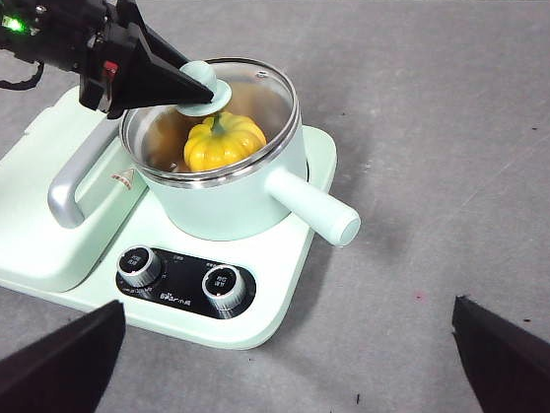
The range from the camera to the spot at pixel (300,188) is 36 centimeters.
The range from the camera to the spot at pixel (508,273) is 41 centimeters.
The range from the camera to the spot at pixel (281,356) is 40 centimeters.
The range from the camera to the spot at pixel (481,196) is 47 centimeters.
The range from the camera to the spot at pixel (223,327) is 36 centimeters.
